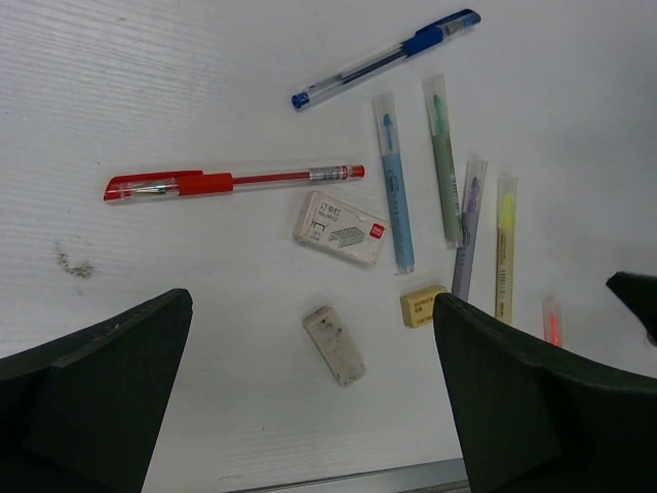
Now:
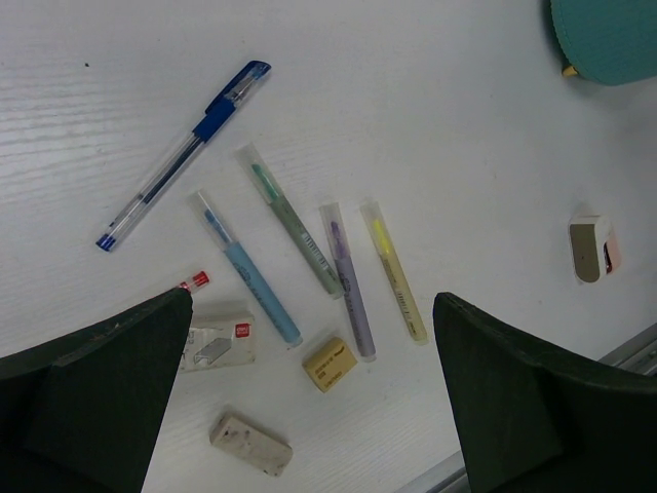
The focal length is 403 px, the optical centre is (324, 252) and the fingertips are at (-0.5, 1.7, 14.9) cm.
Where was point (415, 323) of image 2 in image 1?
[506, 305]
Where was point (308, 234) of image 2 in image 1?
[454, 177]
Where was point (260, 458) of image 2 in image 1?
[339, 360]
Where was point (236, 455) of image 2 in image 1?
[320, 348]
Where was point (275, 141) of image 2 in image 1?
[457, 86]
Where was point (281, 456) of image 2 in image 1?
[357, 368]
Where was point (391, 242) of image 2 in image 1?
[514, 220]
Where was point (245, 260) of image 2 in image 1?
[399, 172]
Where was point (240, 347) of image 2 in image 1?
[369, 246]
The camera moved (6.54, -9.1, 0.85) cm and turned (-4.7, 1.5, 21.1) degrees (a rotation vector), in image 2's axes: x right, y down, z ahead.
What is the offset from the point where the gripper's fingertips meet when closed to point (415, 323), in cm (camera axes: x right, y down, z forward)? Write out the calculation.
In image 1: (506, 305)
Lens distortion: small
Corrected for the turn = (506, 305) rotated by (4.7, -1.5, -21.1) degrees = (494, 206)
Parallax in y = 206 - 323 = -117 px
Pixels from centre = 206 - 252 = -46 px
Depth = (focal length * move down - pixels from centre * move ahead) / parallax = (403 * (-9.1) - (-46) * 0.85) / (-117) = (-3667.3 - (-39.1)) / (-117) = -3628.2 / (-117) = 31.0 cm
Right of the camera = (x - centre x) * depth / focal length = (415 - 324) * 31.0 / 403 = 7.0 cm
Down from the camera = (y - centre y) * depth / focal length = (323 - 252) * 31.0 / 403 = 5.5 cm
Offset = (right, down, depth) - fingertips = (7.0, 5.5, 31.0) - (-0.5, 1.7, 14.9) = (7.5, 3.8, 16.1) cm
Would closing now pinch that exact spot? no
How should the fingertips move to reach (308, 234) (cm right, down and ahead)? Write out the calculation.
In image 1: (454, 177)
Lens distortion: small
Corrected for the turn = (454, 177) rotated by (4.7, -1.5, -21.1) degrees = (403, 103)
Parallax in y = 103 - 234 = -131 px
Pixels from centre = 103 - 252 = -149 px
Depth = (focal length * move down - pixels from centre * move ahead) / parallax = (403 * (-9.1) - (-149) * 0.85) / (-131) = (-3667.3 - (-126.65)) / (-131) = -3540.65 / (-131) = 27.0 cm
Right of the camera = (x - centre x) * depth / focal length = (308 - 324) * 27.0 / 403 = -1.1 cm
Down from the camera = (y - centre y) * depth / focal length = (234 - 252) * 27.0 / 403 = -1.2 cm
Offset = (right, down, depth) - fingertips = (-1.1, -1.2, 27.0) - (-0.5, 1.7, 14.9) = (-0.6, -2.9, 12.1) cm
Would closing now pinch that exact spot? no
